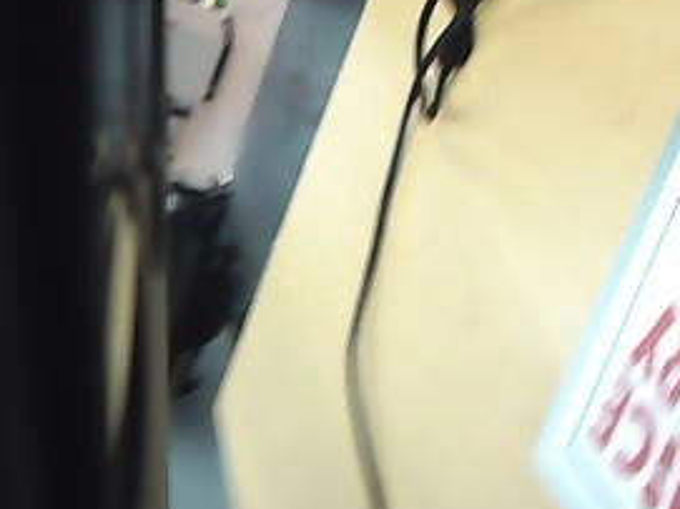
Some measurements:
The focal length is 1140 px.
Which one's nearer, point (618, 144) or point (222, 86)?
[A] point (222, 86)
[B] point (618, 144)
-> B
Which is nearest the camera out of point (515, 282) and point (603, 354)?
[A] point (515, 282)
[B] point (603, 354)
-> B
Has point (648, 334) got more than 30 centimeters of space between it and the camera?
[A] No
[B] Yes
-> A
What's the depth to point (616, 377)?
[A] 11.7 centimeters
[B] 37.1 centimeters
[C] 25.3 centimeters
[D] 17.2 centimeters
-> C
